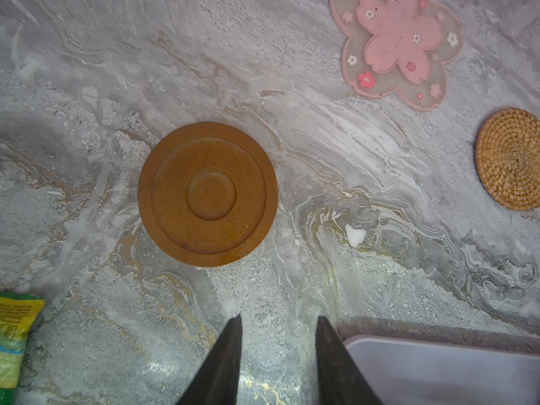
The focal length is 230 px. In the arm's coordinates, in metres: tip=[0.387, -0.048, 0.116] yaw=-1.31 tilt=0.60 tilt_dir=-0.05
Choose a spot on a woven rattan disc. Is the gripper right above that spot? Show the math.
Woven rattan disc: pixel (514, 148)
Where the gripper would land: (255, 273)
Offset right in the picture ≈ 0.285 m
Offset up in the picture ≈ 0.115 m
Picture right, in the arm's axes = (cos(yaw), sin(yaw)) = (cos(-1.31), sin(-1.31)) = (0.258, -0.966)
Picture up, in the arm's axes = (-sin(yaw), cos(yaw)) = (0.966, 0.258)
Move = offset right × picture right + offset up × picture up = 0.285 × (0.258, -0.966) + 0.115 × (0.966, 0.258) = (0.185, -0.246) m
New position = tip + move = (0.387, -0.048) + (0.185, -0.246) = (0.572, -0.294) m
Length of the move = √(0.185² + (-0.246)²) = 0.308 m
Lined up (within 0.02 m)? 0.308 ≥ 0.02, so no
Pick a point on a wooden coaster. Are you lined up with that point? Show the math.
Wooden coaster: pixel (208, 179)
Where the gripper would land: (255, 273)
Offset right in the picture ≈ -0.040 m
Offset up in the picture ≈ 0.075 m
Picture right, in the arm's axes = (cos(yaw), sin(yaw)) = (cos(-1.31), sin(-1.31)) = (0.258, -0.966)
Picture up, in the arm's axes = (-sin(yaw), cos(yaw)) = (0.966, 0.258)
Move = offset right × picture right + offset up × picture up = -0.040 × (0.258, -0.966) + 0.075 × (0.966, 0.258) = (0.062, 0.058) m
New position = tip + move = (0.387, -0.048) + (0.062, 0.058) = (0.449, 0.010) m
Length of the move = √(0.062² + 0.058²) = 0.085 m
Lined up (within 0.02 m)? 0.085 ≥ 0.02, so no
